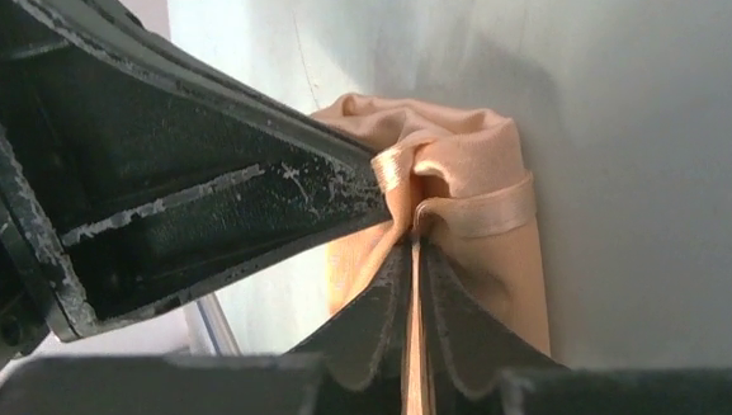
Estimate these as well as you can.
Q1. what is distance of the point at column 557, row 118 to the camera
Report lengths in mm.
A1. Roughly 104 mm from the viewpoint.

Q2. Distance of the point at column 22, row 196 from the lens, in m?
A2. Looks like 0.113 m.

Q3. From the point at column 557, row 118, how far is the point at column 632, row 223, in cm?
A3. Estimated: 2.5 cm.

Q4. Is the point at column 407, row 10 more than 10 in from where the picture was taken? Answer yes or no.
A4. No

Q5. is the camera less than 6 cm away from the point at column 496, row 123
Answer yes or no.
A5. No

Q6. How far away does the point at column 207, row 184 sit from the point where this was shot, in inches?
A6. I'd estimate 5.0 in.

